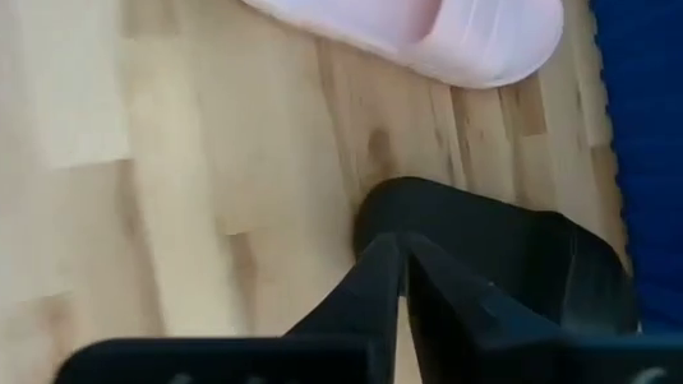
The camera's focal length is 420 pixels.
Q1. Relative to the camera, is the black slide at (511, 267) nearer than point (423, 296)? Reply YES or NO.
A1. NO.

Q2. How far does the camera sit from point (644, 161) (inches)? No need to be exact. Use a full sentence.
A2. The z-distance from the camera to point (644, 161) is 13 in.

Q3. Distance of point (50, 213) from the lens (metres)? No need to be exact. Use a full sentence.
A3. Seen from the camera, point (50, 213) lies at a depth of 0.25 m.

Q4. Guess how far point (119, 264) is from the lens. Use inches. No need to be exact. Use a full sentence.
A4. The camera is separated from point (119, 264) by 10 in.

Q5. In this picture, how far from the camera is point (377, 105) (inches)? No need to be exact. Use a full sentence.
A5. From the viewpoint of this photo, point (377, 105) is 12 in away.

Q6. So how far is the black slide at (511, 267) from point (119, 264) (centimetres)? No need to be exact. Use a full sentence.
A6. From the black slide at (511, 267) to point (119, 264) it is 27 cm.

